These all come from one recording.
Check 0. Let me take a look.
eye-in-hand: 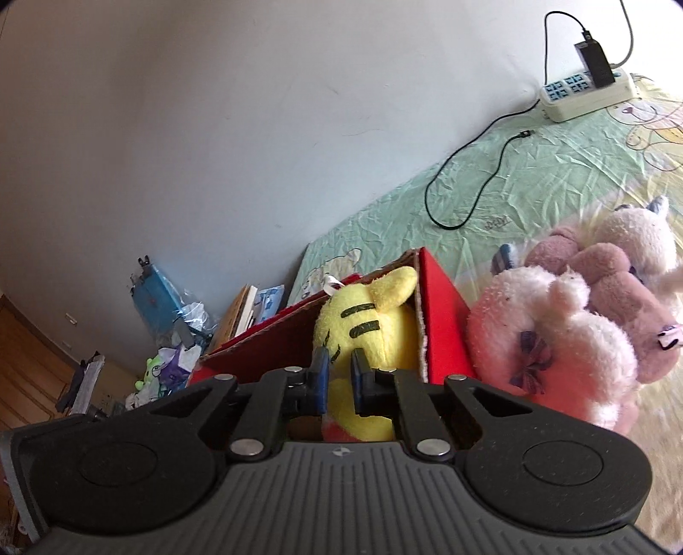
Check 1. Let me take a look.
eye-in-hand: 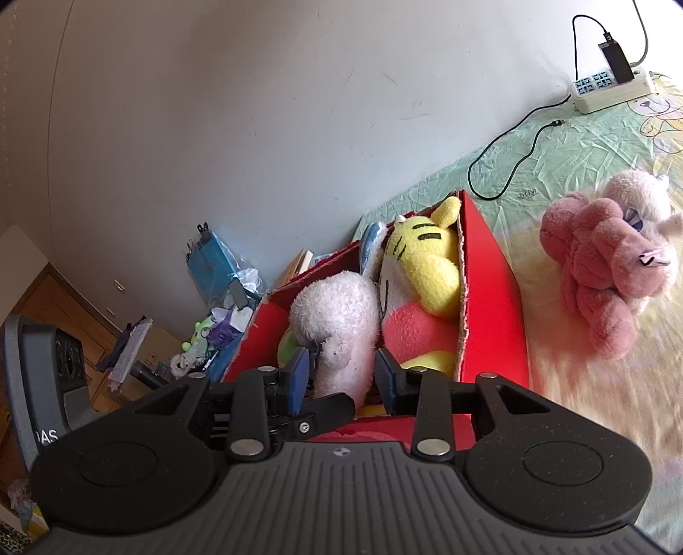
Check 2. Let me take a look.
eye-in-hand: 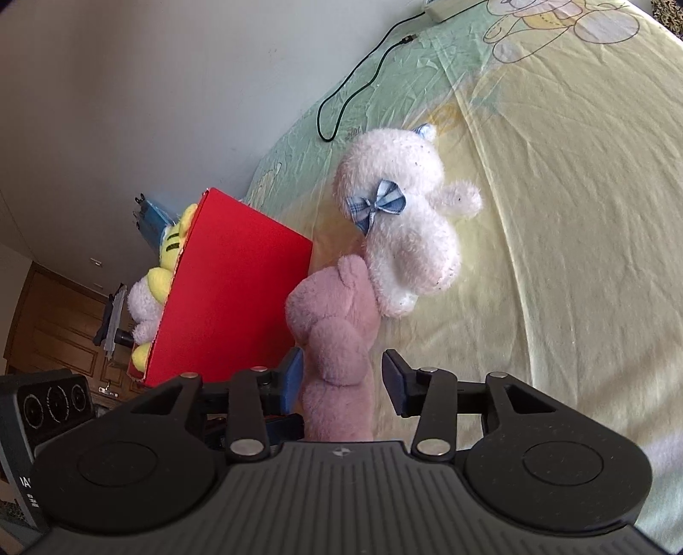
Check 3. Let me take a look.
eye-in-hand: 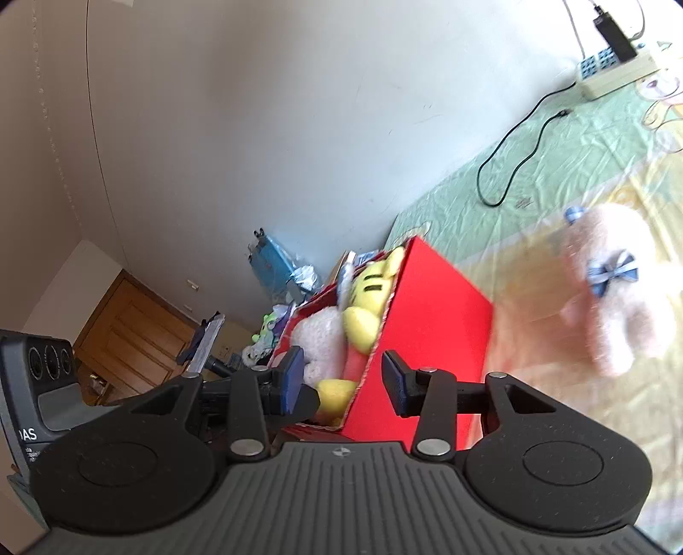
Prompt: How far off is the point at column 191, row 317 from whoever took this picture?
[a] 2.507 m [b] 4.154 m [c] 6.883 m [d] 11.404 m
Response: a

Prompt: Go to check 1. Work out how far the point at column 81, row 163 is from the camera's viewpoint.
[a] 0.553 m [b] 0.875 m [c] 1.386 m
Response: b

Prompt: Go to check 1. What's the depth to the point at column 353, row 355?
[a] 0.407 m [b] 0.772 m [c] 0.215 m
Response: c

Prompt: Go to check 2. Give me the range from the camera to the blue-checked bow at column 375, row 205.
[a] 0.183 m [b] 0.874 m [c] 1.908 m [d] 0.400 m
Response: a

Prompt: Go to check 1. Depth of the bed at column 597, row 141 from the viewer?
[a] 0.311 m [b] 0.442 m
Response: a

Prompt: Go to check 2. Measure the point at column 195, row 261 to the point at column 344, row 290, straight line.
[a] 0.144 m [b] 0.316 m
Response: a

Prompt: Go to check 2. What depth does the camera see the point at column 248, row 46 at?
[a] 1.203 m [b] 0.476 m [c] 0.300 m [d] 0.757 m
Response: b

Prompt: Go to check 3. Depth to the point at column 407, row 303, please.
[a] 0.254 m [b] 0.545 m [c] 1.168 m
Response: a

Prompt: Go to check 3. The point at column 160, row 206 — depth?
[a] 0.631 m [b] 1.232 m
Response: b

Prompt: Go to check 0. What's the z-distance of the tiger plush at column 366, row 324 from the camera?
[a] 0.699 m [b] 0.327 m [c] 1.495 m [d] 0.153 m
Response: d

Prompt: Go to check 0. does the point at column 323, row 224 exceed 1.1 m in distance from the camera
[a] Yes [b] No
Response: b

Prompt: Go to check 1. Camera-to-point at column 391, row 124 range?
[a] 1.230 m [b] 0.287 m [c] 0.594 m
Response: c

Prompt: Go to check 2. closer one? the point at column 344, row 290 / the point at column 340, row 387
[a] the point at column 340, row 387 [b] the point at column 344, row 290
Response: a

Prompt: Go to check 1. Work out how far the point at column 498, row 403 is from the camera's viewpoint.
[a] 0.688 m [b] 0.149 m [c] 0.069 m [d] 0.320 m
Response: c

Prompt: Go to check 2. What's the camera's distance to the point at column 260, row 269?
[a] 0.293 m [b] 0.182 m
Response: a

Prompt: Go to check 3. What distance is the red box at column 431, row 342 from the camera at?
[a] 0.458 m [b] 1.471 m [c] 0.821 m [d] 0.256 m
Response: d

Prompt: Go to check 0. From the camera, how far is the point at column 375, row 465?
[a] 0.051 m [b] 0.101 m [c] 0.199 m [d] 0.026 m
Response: a

